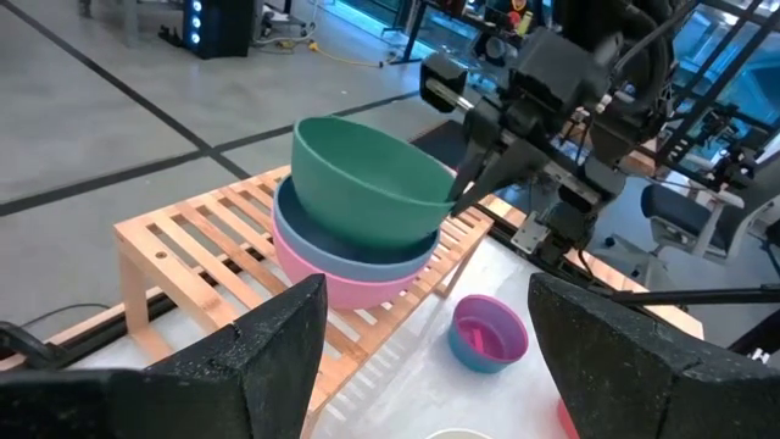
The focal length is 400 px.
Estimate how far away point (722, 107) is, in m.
2.68
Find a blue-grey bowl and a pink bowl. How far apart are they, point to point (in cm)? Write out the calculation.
Blue-grey bowl: pixel (350, 249), depth: about 32.0 cm
Pink bowl: pixel (354, 283), depth: about 31.9 cm
Difference across the image: about 2.8 cm
Depth difference = 32.0 - 31.9 = 0.1 cm
Total distance = sqrt(difference across the image^2 + depth difference^2) = sqrt(2.8^2 + 0.1^2) = 2.8 cm
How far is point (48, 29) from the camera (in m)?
2.82
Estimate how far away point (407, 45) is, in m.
4.95
